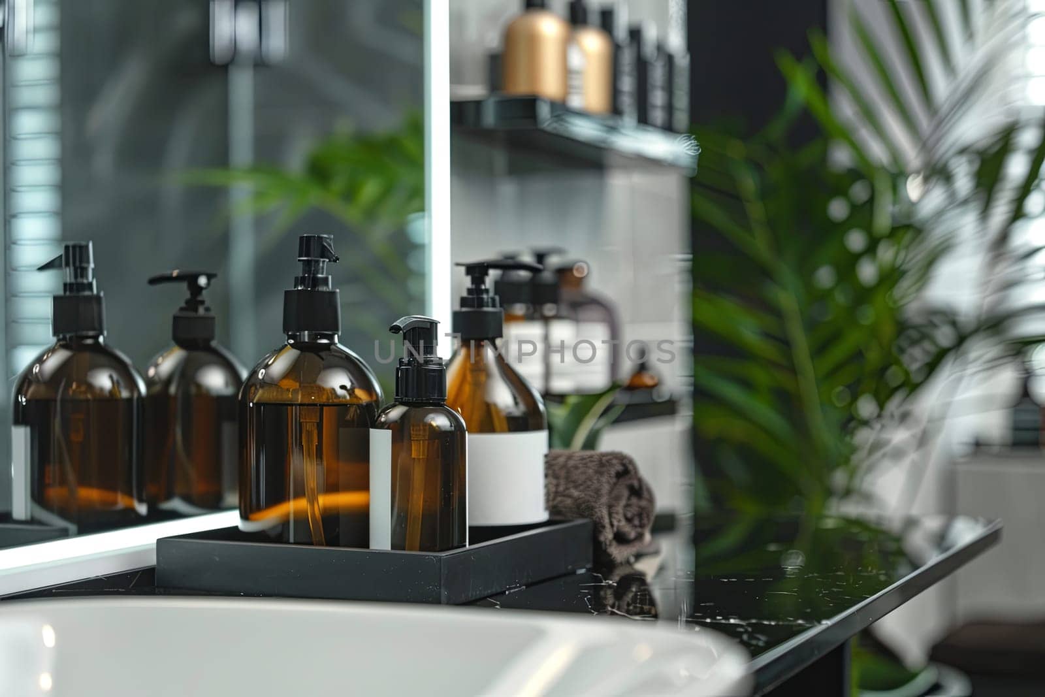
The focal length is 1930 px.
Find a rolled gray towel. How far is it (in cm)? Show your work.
Location: (601, 498)
Edge pixels: (548, 453), (649, 539)
Apparent size = sqrt((649 - 548)^2 + (539 - 453)^2) = 133 px
True size: about 8.9 cm
Distance = focal length * true size / apparent size = 1930 * 8.9 / 133 = 129.2 cm
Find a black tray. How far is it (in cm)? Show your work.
Location: (369, 566)
Edge pixels: (156, 569), (592, 560)
Apparent size = sqrt((592 - 156)^2 + (569 - 560)^2) = 436 px
True size: about 25.7 cm
Distance = focal length * true size / apparent size = 1930 * 25.7 / 436 = 113.8 cm
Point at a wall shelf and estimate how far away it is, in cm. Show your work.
Location: (572, 135)
Edge pixels: (450, 112), (697, 158)
Apparent size = sqrt((697 - 450)^2 + (158 - 112)^2) = 251 px
True size: about 23.6 cm
Distance = focal length * true size / apparent size = 1930 * 23.6 / 251 = 181.5 cm
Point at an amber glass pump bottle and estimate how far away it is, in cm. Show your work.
Location: (308, 421)
Edge pixels: (304, 543), (315, 235)
Apparent size = sqrt((315 - 304)^2 + (543 - 235)^2) = 308 px
True size: about 18.4 cm
Distance = focal length * true size / apparent size = 1930 * 18.4 / 308 = 115.3 cm
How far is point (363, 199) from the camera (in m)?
1.599
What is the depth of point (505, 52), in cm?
174.6
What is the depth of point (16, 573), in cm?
112.3
